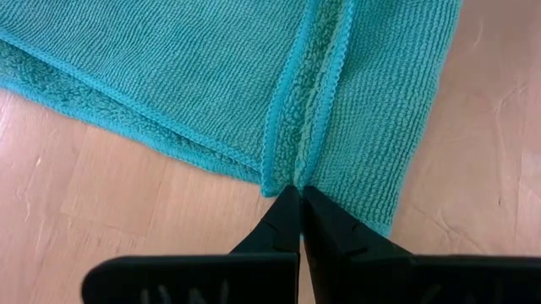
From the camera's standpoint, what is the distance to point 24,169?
134mm

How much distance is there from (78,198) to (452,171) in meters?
0.166

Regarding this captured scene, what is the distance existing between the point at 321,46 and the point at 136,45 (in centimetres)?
8.9

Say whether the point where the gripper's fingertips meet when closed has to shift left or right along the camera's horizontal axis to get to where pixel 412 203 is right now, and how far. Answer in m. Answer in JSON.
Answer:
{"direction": "right", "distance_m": 0.047}

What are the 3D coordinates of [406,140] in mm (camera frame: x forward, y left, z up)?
(102, -50, 5)

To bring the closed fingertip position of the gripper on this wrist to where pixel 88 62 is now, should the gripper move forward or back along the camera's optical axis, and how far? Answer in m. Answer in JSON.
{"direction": "forward", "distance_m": 0.025}

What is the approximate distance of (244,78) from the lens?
121mm

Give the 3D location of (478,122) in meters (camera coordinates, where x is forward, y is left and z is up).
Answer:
(0.114, -0.087, 0.014)

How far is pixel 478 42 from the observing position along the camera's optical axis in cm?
12.2

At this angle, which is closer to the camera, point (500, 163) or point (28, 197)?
point (500, 163)

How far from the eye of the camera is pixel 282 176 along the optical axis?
112 millimetres

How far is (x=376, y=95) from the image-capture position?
0.345ft

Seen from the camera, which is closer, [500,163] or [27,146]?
[500,163]

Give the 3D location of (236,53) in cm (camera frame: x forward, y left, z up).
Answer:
(12.4, 1.7, 4.6)

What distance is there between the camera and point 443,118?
11.6 cm

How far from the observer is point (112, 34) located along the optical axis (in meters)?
0.136

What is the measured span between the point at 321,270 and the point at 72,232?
116 mm

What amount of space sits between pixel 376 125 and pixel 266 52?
57 mm

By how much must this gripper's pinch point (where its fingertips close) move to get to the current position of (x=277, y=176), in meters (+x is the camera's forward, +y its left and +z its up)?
(0.002, 0.008, 0.010)

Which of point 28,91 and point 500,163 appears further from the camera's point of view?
point 28,91

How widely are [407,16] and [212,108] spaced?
88 millimetres

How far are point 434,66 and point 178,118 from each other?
10.6 cm

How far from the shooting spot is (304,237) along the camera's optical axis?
3.62 inches

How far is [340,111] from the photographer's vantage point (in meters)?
0.109

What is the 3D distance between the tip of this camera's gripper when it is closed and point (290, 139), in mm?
25
